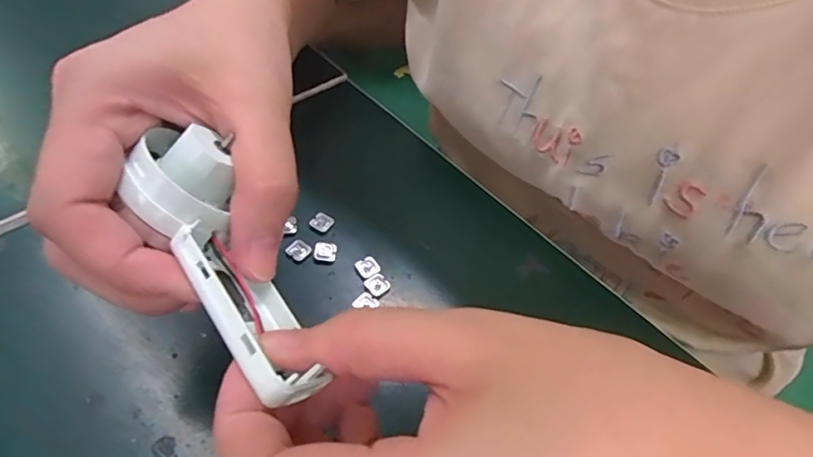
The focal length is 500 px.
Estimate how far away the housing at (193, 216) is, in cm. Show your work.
Edge pixels: (151, 128), (277, 406)
True size ~ 8.9 cm
Size in the image = sqrt((277 - 151)**2 + (406 - 128)**2) = 305 px
Distance from the camera = focal length * true size / size in the image = 500 * 8.9 / 305 = 14.6 cm
